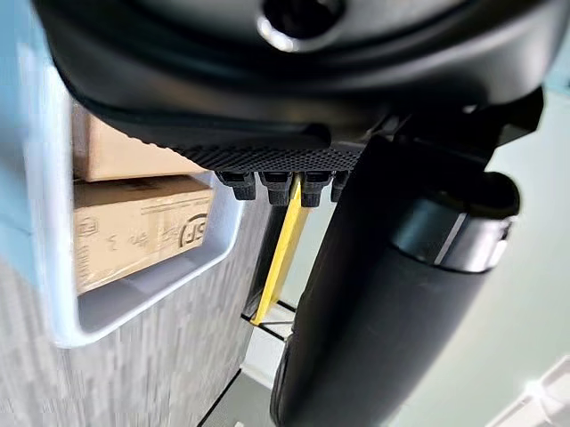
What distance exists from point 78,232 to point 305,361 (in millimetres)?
408

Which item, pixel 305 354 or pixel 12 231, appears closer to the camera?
pixel 305 354

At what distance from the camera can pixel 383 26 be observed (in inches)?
1.55

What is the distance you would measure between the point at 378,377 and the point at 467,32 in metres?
0.067

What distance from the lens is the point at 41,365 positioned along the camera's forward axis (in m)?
0.849

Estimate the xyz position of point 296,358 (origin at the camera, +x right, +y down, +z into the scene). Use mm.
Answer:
(0, 36, 72)

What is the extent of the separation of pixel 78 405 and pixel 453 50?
5.036 feet

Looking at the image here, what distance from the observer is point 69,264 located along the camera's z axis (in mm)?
315

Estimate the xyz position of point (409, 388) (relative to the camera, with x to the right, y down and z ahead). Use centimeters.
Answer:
(2.7, 3.8, 6.4)

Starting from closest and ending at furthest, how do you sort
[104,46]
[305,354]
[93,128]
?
1. [104,46]
2. [305,354]
3. [93,128]

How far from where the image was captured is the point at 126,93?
5.3 cm

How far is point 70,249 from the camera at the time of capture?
309mm

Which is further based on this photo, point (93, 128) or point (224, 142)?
point (93, 128)

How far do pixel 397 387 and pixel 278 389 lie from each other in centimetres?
3.9

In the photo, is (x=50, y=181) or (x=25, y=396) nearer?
(x=50, y=181)

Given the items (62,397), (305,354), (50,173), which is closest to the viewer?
(305,354)

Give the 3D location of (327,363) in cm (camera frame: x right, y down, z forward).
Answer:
(0.7, 3.3, 6.4)

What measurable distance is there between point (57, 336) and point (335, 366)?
1.437 feet

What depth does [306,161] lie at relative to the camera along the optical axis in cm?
9.2

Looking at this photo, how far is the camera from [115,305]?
42.9 centimetres

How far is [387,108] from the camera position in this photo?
50 millimetres

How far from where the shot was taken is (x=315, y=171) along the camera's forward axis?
0.113 metres

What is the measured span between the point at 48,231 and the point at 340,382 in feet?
1.206
